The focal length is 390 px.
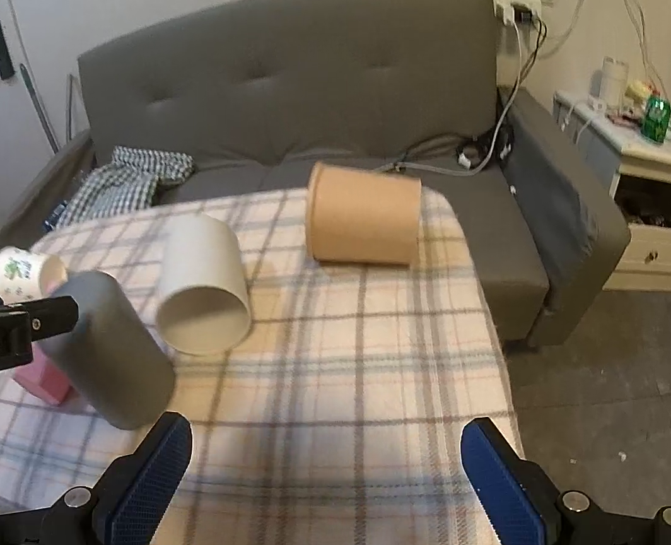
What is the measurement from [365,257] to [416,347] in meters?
0.09

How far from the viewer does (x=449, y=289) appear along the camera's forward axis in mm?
317

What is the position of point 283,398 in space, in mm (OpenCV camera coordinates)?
(-36, 86, 254)

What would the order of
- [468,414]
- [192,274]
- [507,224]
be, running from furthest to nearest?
1. [507,224]
2. [192,274]
3. [468,414]

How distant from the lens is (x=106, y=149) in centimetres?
101.6

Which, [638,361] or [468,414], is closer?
[468,414]

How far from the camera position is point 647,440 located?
60.6cm

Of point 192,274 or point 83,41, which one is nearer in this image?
point 192,274

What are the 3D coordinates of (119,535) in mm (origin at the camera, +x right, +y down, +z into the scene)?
(-43, 51, 55)

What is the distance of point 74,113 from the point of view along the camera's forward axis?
1.04m

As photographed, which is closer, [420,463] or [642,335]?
[420,463]

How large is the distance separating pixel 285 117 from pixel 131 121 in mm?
467

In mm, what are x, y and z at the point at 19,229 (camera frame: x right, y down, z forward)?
(-823, -140, 770)

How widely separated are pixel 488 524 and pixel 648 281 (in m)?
1.13

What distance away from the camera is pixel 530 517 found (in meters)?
0.06

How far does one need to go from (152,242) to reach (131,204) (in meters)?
0.51

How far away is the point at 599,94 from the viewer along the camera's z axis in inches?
34.64

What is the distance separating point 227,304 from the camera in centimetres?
29.4

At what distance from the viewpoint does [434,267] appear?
34.0 centimetres

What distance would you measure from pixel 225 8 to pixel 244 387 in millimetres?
947

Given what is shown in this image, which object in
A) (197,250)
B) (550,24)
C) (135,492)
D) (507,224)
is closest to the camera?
(135,492)

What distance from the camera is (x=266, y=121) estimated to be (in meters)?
0.94

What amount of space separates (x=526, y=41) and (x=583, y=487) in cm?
108.7
